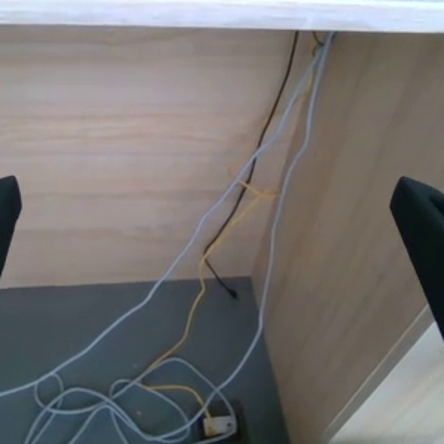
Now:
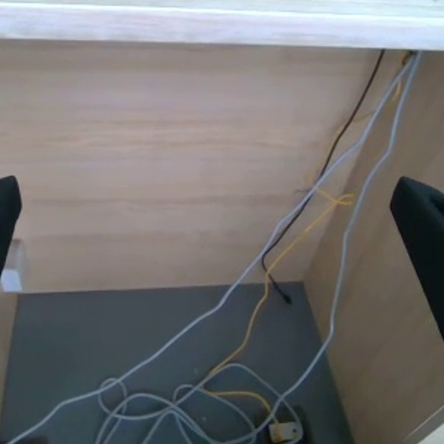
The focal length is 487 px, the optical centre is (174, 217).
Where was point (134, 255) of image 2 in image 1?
[74, 250]
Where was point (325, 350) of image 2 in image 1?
[260, 344]
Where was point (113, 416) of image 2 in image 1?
[48, 410]
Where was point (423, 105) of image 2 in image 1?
[333, 96]
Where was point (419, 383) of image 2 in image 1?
[335, 375]
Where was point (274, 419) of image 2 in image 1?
[206, 413]
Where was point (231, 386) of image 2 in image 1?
[168, 380]
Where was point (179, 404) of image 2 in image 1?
[114, 398]
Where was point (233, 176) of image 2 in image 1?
[161, 170]
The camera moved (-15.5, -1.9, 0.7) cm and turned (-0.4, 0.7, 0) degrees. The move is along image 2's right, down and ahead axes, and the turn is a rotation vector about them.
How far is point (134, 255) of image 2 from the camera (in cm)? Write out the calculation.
In image 1: (74, 250)
Lens distortion: small
Without the rotation = (74, 250) rotated by (0.4, -0.7, 0) degrees = (68, 247)
Parallax in x = 68 − 134 = -66 px
Pixels from centre = 68 − 174 = -106 px
Depth = (focal length × move right − pixels from centre × move ahead) / parallax = (487 × (-15.5) − (-106) × 0.7) / (-66) = (-7548.5 − (-74.2)) / (-66) = -7474.3 / (-66) = 113.2 cm
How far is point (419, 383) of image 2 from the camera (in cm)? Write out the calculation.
In image 1: (335, 375)
Lens distortion: small
Without the rotation = (335, 375) rotated by (0.4, -0.7, 0) degrees = (328, 371)
Parallax in x = 328 − 419 = -91 px
Pixels from centre = 328 − 174 = 154 px
Depth = (focal length × move right − pixels from centre × move ahead) / parallax = (487 × (-15.5) − 154 × 0.7) / (-91) = (-7548.5 − 107.8) / (-91) = -7656.3 / (-91) = 84.1 cm
